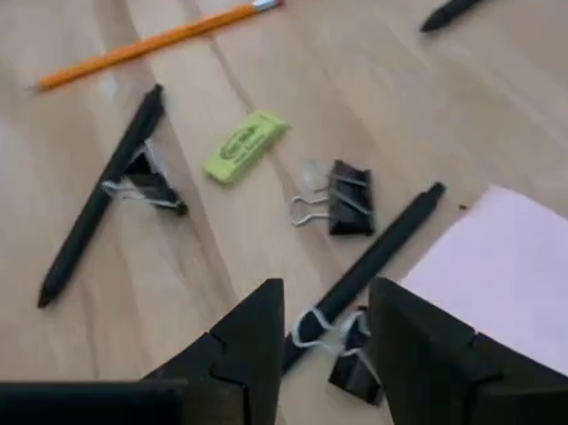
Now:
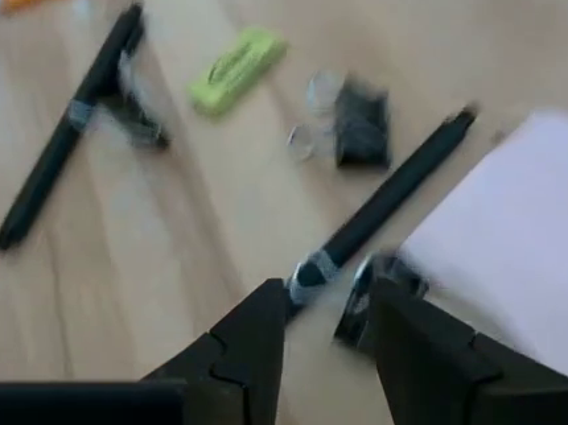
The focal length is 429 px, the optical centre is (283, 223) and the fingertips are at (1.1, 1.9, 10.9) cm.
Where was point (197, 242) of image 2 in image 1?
[211, 295]
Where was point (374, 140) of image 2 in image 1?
[361, 209]
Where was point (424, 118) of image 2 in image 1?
[403, 190]
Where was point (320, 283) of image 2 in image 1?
[318, 334]
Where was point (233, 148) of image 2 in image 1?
[242, 215]
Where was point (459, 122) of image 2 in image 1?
[433, 191]
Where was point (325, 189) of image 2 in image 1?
[321, 253]
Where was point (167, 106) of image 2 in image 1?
[185, 177]
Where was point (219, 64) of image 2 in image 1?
[230, 141]
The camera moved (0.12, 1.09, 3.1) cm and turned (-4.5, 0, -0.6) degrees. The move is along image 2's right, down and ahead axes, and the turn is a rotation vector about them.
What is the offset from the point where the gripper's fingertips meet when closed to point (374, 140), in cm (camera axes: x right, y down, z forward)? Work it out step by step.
In image 1: (361, 209)
Lens distortion: small
Corrected for the turn = (361, 209) rotated by (4.5, 0, 0.6) degrees = (362, 176)
Shift in y = 176 - 140 = 36 px
Pixels from centre = 176 - 223 = -47 px
Depth = (focal length * move down - pixels from centre * move ahead) / shift = (429 * 1.09 - (-47) * 3.1) / 36 = (467.61 - (-145.7)) / 36 = 613.31 / 36 = 17.0 cm
Right of the camera = (x - centre x) * depth / focal length = (374 - 283) * 17.0 / 429 = 3.6 cm
Down from the camera = (y - centre y) * depth / focal length = (140 - 223) * 17.0 / 429 = -3.3 cm
Offset = (right, down, depth) - fingertips = (3.6, -3.3, 17.0) - (1.1, 1.9, 10.9) = (2.5, -5.2, 6.1) cm
Between the fingers? no
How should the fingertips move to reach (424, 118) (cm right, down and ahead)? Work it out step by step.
In image 1: (403, 190)
Lens distortion: small
Corrected for the turn = (403, 190) rotated by (4.5, 0, 0.6) degrees = (405, 157)
Shift in y = 157 - 118 = 39 px
Pixels from centre = 157 - 223 = -66 px
Depth = (focal length * move down - pixels from centre * move ahead) / shift = (429 * 1.09 - (-66) * 3.1) / 39 = (467.61 - (-204.6)) / 39 = 672.21 / 39 = 17.2 cm
Right of the camera = (x - centre x) * depth / focal length = (424 - 283) * 17.2 / 429 = 5.7 cm
Down from the camera = (y - centre y) * depth / focal length = (118 - 223) * 17.2 / 429 = -4.2 cm
Offset = (right, down, depth) - fingertips = (5.7, -4.2, 17.2) - (1.1, 1.9, 10.9) = (4.6, -6.1, 6.3) cm
Between the fingers? no
